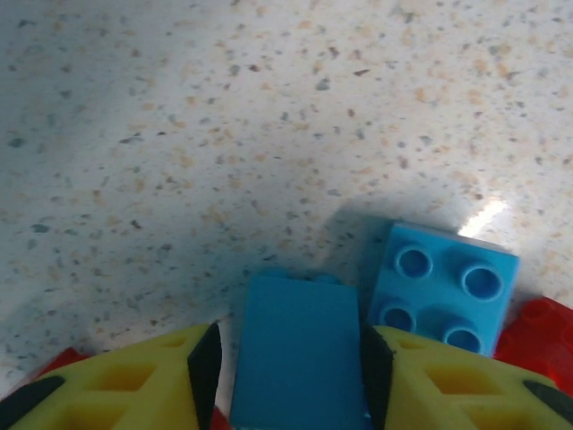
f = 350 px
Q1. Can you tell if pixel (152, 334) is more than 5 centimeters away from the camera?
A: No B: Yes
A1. B: Yes

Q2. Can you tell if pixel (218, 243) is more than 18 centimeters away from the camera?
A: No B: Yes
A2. A: No

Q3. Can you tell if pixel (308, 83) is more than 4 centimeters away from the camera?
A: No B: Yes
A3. B: Yes

